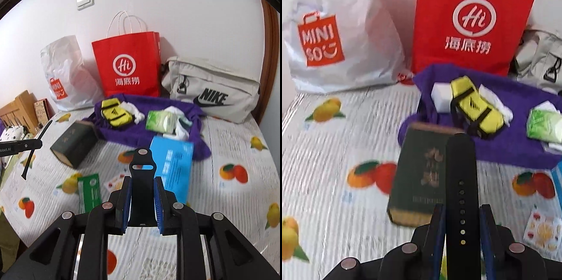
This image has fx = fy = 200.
**Question:** how far between the holed strap at (461, 194) and the spot at pixel (462, 141)
[1] 2.0 centimeters [2] 1.1 centimeters [3] 3.9 centimeters
**Answer:** [3] 3.9 centimeters

**Question:** how far between the spot at pixel (528, 82) and the spot at pixel (403, 5)
[1] 24.4 centimeters [2] 78.0 centimeters [3] 36.0 centimeters [4] 53.0 centimeters
**Answer:** [3] 36.0 centimeters

**Question:** how far between the spot at pixel (329, 134) and the spot at pixel (433, 4)
[1] 82.5 centimeters [2] 42.0 centimeters [3] 58.8 centimeters [4] 29.9 centimeters
**Answer:** [4] 29.9 centimeters

**Question:** how far between the spot at pixel (526, 80) and the spot at pixel (380, 45)
[1] 16.8 centimeters [2] 34.7 centimeters
**Answer:** [2] 34.7 centimeters

**Question:** Estimate depth: the holed strap at (461, 194).
[1] 11.8 centimeters [2] 25.6 centimeters
**Answer:** [1] 11.8 centimeters

**Question:** Of the spot at pixel (433, 4) and the spot at pixel (403, 5), which lies nearer to the camera?
[1] the spot at pixel (403, 5) [2] the spot at pixel (433, 4)
**Answer:** [2] the spot at pixel (433, 4)

